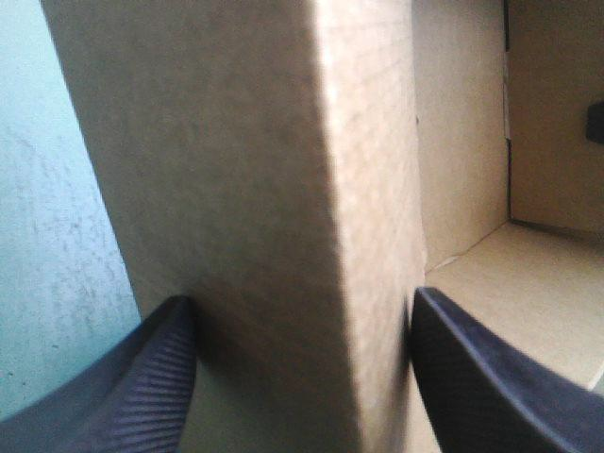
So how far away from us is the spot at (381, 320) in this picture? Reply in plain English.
Maybe 9.9 cm.
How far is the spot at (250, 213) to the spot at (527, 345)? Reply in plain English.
Roughly 18.3 cm in a straight line.
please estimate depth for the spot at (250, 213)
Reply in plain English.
It's 8.9 cm away.
